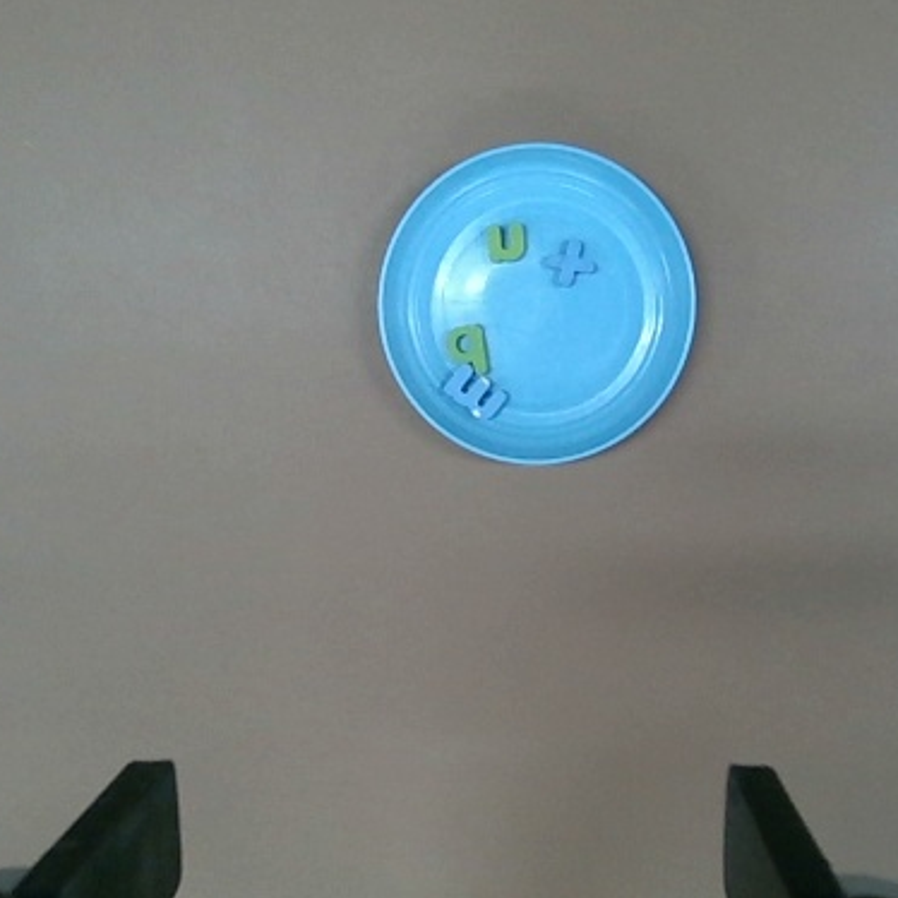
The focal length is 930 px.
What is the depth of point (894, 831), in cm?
65.9
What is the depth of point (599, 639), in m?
0.642
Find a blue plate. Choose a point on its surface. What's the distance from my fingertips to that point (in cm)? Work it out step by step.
Where the fingertips would meet: pixel (451, 818), depth ≈ 16.4 cm
Blue plate: pixel (627, 349), depth ≈ 60.5 cm
Ahead = object depth - fingertip depth = 60.5 - 16.4 = 44.1 cm
Right of the fingertips ≈ 8.7 cm
Down from the fingertips ≈ -13.8 cm
Straight-line distance = sqrt(ahead^2 + right^2 + down^2) = sqrt(44.1^2 + 8.7^2 + (-13.8)^2) = 47.0 cm
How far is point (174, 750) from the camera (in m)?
0.663
